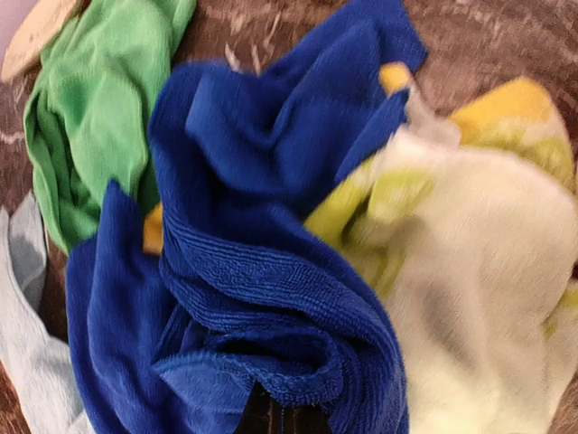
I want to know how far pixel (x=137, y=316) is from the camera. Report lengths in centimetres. Close to 14.7 cm.
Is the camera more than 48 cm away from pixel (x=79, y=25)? Nope
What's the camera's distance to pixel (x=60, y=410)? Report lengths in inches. It's 6.7 in away.
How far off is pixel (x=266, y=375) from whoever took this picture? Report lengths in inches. Depth: 3.2 in.
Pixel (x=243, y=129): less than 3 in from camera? Nope
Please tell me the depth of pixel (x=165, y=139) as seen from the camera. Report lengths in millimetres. I'd estimate 136 mm.
